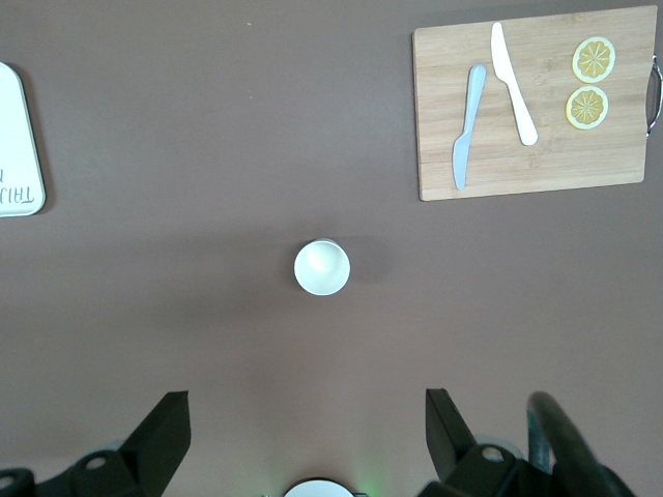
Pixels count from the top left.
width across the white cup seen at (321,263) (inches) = 3.0
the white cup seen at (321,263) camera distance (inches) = 22.9
